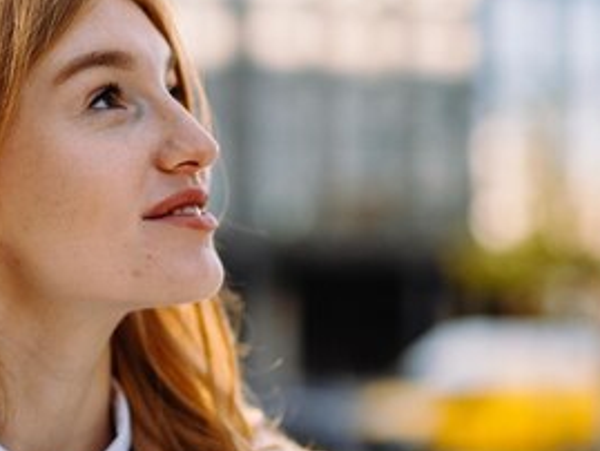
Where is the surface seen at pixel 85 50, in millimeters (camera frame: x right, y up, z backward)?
(-305, 250, -2209)

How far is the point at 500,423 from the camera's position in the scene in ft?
77.7

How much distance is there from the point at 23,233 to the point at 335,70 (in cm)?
4770

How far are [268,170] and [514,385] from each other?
25426mm

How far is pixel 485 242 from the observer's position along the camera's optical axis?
4754 centimetres

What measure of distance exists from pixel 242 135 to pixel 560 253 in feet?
38.7

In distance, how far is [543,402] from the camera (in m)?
23.9

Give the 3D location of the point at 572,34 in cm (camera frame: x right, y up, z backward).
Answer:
(902, 635, -5318)

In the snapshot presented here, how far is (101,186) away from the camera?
2193 millimetres

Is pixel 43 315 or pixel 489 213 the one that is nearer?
pixel 43 315

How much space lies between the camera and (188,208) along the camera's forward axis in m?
2.25

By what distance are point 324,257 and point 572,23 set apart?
11.9m

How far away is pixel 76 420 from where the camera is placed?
2.37 metres

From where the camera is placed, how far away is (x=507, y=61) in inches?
2057

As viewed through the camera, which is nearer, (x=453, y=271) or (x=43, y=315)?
(x=43, y=315)

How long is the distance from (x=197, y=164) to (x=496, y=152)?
49106mm

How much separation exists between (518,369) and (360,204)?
26.1 metres

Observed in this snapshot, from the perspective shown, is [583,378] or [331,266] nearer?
[583,378]

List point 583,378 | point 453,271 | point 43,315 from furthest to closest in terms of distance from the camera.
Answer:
1. point 453,271
2. point 583,378
3. point 43,315

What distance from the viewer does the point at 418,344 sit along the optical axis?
2058 inches

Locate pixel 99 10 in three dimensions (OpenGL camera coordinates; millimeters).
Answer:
(-290, 312, -2248)

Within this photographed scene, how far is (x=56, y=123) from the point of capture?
219cm

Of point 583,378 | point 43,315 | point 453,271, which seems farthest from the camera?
point 453,271
